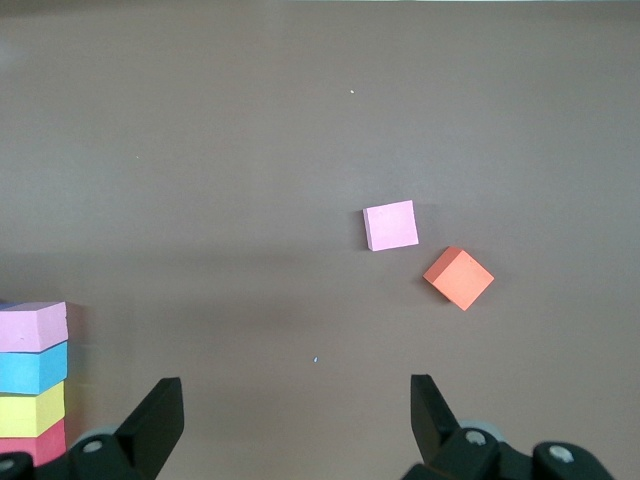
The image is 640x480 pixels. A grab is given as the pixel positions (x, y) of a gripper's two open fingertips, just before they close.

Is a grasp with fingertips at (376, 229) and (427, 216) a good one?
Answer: No

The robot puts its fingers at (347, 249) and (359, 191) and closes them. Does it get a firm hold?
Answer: No

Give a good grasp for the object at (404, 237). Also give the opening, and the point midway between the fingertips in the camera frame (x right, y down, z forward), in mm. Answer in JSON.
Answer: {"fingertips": [[360, 230], [418, 220]], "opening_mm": 83, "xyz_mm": [96, -23, 557]}

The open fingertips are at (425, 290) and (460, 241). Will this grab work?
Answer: Yes

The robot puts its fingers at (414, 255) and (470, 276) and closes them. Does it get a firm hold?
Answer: No

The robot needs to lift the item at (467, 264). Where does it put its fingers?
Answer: [[442, 302], [471, 252]]

